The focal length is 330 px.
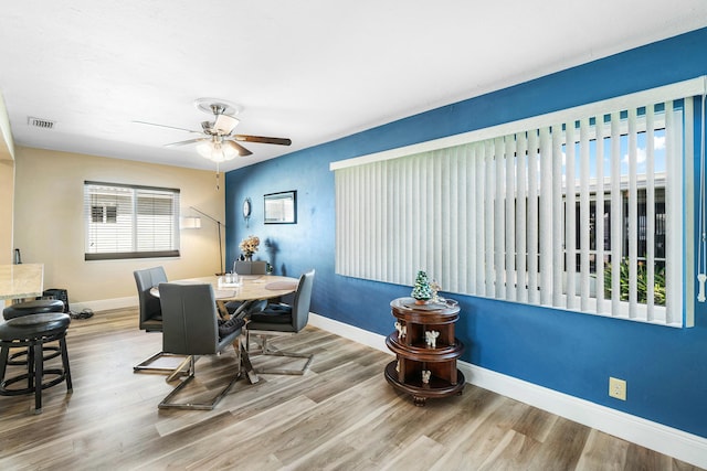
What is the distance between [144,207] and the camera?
208 inches

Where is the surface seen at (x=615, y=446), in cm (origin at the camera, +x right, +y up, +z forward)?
(153, -123, 192)

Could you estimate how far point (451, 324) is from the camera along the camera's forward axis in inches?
98.9

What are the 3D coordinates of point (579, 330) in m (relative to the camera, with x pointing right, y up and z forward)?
(1.48, -0.62, 2.16)

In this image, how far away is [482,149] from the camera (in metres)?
2.60

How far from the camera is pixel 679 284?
5.93 ft

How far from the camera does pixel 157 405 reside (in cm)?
233

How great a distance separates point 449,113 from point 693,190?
168 centimetres

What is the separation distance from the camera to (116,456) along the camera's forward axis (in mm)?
1814

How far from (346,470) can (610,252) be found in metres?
2.00

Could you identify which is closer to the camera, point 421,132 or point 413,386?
point 413,386

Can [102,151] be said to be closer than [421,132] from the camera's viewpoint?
No

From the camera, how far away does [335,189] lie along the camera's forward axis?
396 centimetres

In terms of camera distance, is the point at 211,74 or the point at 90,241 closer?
the point at 211,74

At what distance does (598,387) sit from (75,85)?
425cm

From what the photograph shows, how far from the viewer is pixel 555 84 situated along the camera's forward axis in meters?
2.27

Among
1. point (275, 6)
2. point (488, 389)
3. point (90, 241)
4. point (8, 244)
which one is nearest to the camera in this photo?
point (275, 6)

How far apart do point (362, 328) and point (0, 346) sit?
289 centimetres

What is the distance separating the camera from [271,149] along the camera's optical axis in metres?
4.49

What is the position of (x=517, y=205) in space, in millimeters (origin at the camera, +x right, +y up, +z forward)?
(1206, 219, 2422)

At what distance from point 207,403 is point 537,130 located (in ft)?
9.99

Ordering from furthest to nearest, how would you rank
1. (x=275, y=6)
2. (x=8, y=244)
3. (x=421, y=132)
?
(x=8, y=244), (x=421, y=132), (x=275, y=6)

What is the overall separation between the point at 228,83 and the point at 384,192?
5.61 ft
